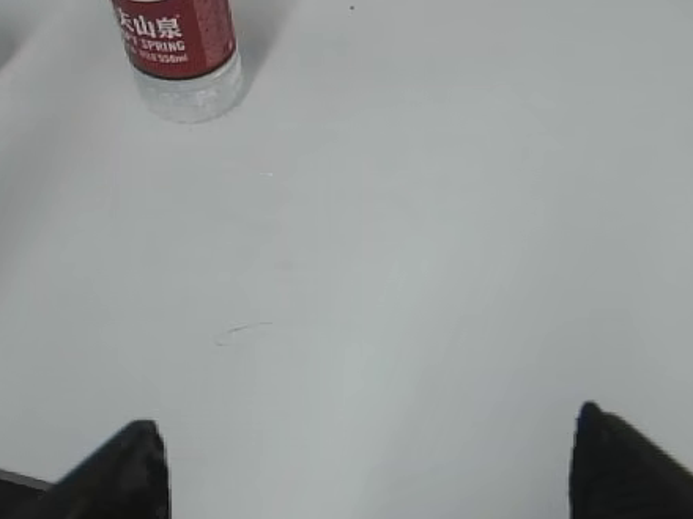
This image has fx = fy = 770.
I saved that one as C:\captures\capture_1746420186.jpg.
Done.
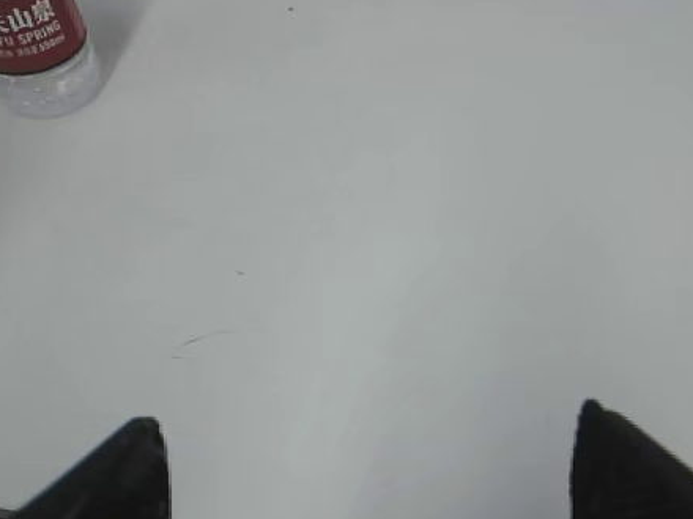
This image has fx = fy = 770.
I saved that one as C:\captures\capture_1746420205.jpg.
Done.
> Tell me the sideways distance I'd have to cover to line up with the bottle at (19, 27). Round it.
Left 18 cm.
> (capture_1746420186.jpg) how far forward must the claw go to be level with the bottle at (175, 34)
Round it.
34 cm.
